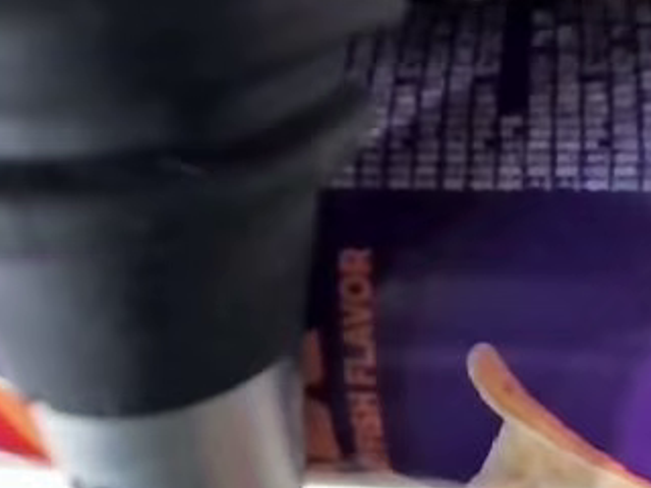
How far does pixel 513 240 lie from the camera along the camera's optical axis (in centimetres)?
6.8

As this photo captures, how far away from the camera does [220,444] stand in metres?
0.067

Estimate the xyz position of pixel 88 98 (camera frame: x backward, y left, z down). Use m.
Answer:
(-0.049, 0.017, -0.011)

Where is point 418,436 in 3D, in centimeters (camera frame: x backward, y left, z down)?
(-8.1, -1.2, 2.5)

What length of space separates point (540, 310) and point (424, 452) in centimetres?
2.7

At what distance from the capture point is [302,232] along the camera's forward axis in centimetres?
6.2

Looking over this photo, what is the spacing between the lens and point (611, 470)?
0.076 m

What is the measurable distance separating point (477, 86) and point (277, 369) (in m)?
0.041

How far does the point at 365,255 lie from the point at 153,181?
1.11 inches

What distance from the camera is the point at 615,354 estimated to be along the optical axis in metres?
0.068

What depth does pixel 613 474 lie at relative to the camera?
0.250ft

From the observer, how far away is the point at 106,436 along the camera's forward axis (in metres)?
0.066

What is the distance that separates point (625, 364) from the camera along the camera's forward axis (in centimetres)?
6.9

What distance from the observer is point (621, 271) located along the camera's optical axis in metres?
0.065

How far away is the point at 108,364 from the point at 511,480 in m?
0.053

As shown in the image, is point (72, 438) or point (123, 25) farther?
point (72, 438)

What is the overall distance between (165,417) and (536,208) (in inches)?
1.75

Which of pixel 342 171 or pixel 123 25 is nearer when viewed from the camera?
pixel 123 25

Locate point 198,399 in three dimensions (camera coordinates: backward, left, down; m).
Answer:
(-0.064, 0.012, 0.016)

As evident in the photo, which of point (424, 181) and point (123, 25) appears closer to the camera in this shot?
point (123, 25)
